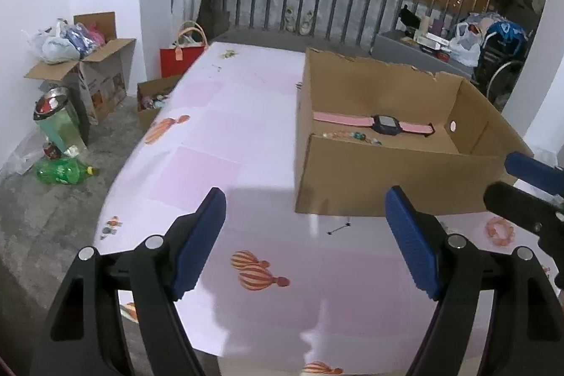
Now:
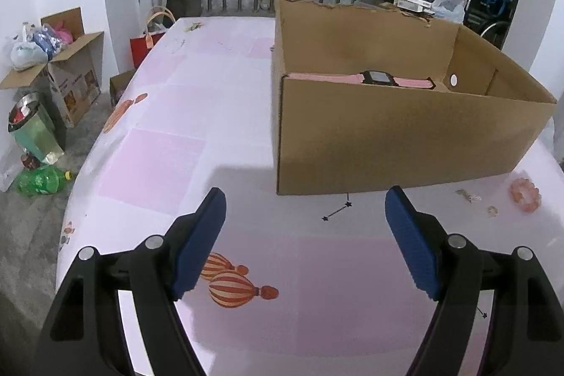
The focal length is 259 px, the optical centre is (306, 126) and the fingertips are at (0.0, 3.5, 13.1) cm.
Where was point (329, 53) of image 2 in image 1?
[348, 99]
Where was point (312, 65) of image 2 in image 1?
[333, 107]
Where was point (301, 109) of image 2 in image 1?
[326, 158]
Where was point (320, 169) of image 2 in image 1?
[331, 197]
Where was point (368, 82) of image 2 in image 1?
[377, 130]
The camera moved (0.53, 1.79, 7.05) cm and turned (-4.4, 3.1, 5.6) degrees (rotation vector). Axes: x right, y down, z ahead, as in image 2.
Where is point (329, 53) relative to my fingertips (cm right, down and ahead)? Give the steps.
Same point in image 1: (348, 99)
Lens distortion: small
Corrected for the turn = (348, 99) rotated by (4.4, -3.1, -5.6) degrees = (330, 76)
Disparity in y = 76 - 53 = 23 px
Pixels from centre = 76 - 126 = -50 px
Depth = (focal length * move down - pixels from centre * move ahead) / disparity = (259 * 1.79 - (-50) * 7.05) / 23 = (463.61 - (-352.5)) / 23 = 816.11 / 23 = 35.5 cm
Right of the camera ≈ 3.2 cm
Down from the camera ≈ -10.3 cm
Offset = (right, down, depth) - fingertips = (3.2, -10.3, 35.5) - (0.0, 3.5, 13.1) = (3.2, -13.8, 22.4) cm
Between the fingers? no
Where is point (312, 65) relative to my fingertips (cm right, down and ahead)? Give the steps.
Same point in image 1: (333, 107)
Lens distortion: too large to triangulate
Estimated depth ≈ 36.6 cm
Right of the camera ≈ 0.9 cm
Down from the camera ≈ -8.8 cm
Offset = (right, down, depth) - fingertips = (0.9, -8.8, 36.6) - (0.0, 3.5, 13.1) = (0.9, -12.3, 23.5) cm
Between the fingers? no
